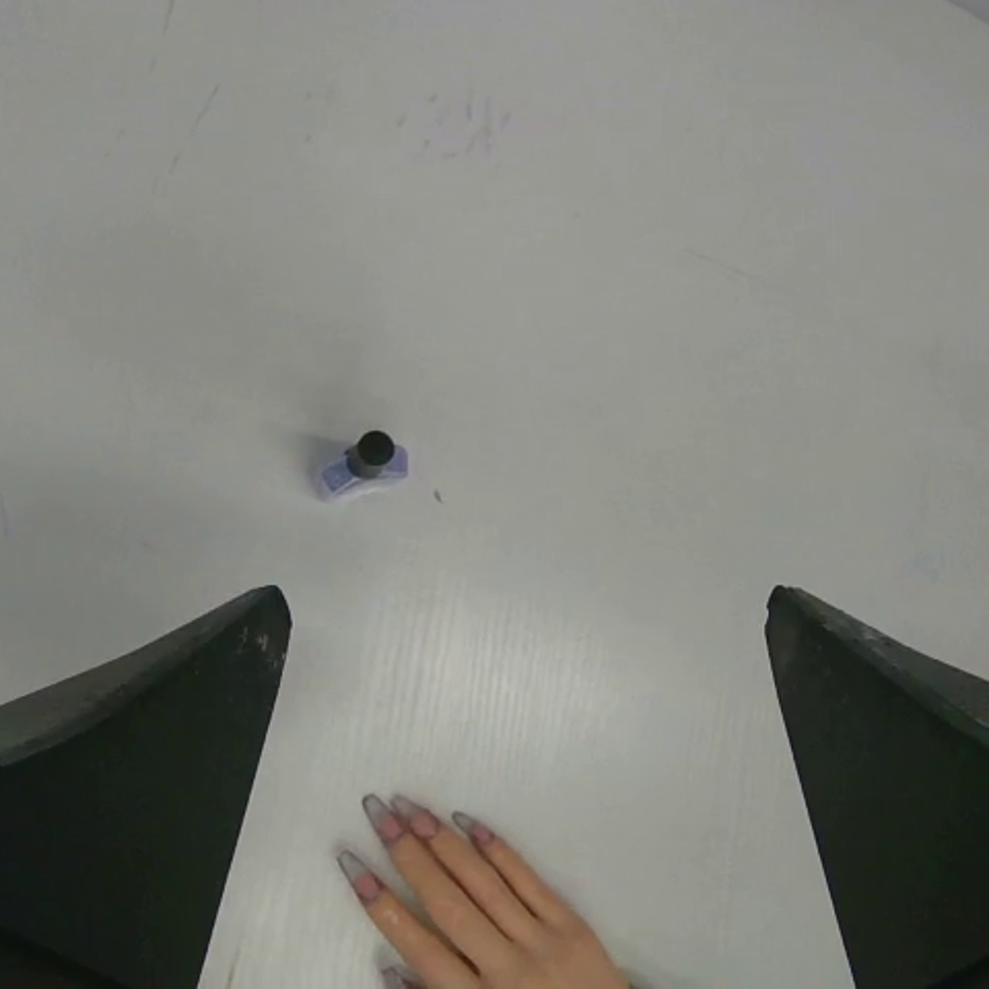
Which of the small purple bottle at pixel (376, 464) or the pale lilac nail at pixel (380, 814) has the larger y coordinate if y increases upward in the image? The small purple bottle
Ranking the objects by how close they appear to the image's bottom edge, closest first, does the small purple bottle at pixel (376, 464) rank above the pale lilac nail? No
